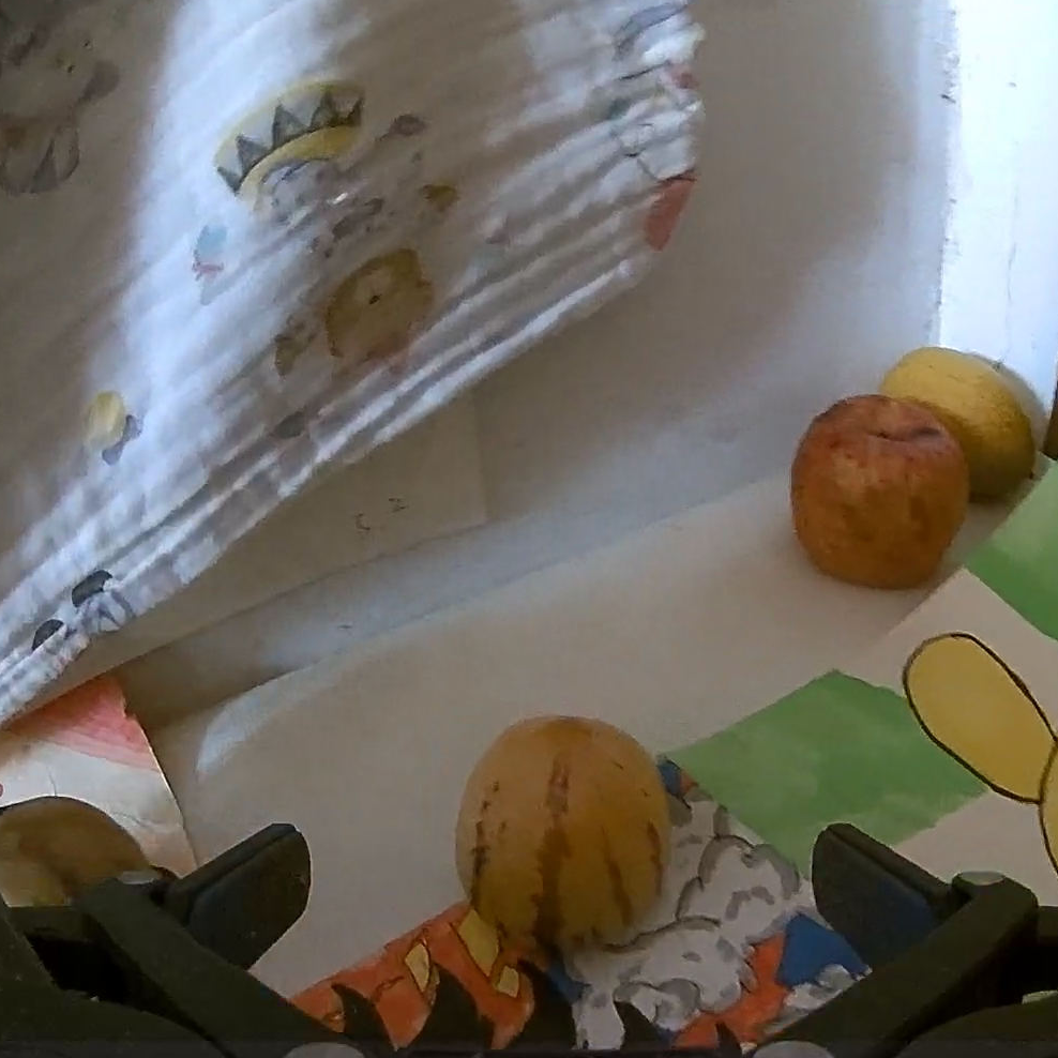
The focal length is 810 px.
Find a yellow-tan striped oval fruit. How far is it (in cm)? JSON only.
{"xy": [563, 847], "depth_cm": 15.7}
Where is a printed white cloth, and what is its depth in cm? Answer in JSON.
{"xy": [123, 256], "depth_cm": 15.2}
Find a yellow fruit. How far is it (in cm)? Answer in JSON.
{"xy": [970, 417], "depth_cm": 26.2}
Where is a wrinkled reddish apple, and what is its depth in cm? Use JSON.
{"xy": [879, 488], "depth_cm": 23.6}
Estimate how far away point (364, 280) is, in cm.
17.6
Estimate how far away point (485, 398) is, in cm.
24.2
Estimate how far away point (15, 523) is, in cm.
17.4
